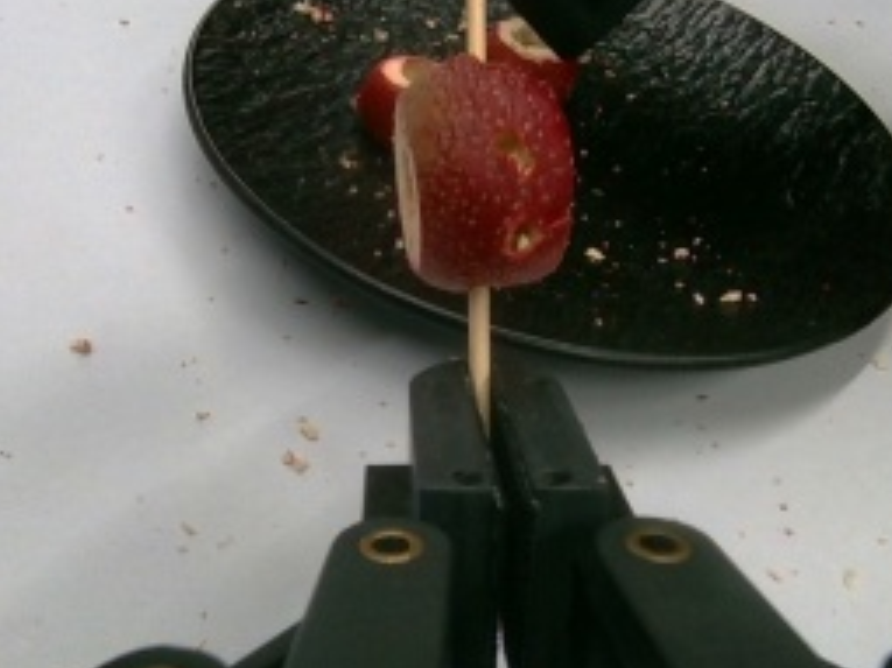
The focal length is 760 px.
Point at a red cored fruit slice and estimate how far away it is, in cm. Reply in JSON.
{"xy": [484, 145], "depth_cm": 7.5}
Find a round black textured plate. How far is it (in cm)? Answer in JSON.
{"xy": [746, 208], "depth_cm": 21.2}
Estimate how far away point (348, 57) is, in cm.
23.3
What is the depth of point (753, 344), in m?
0.16
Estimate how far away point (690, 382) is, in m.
0.18
